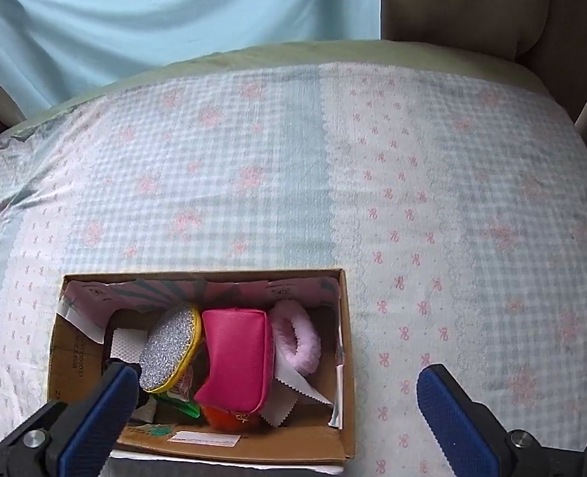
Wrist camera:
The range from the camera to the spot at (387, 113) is 19.9 inches.
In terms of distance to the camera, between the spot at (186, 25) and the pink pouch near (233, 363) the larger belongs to the spot at (186, 25).
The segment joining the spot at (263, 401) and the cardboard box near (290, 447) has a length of 1.9 inches.
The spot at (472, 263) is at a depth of 15.0 inches.
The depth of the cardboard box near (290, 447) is 9.7 inches.
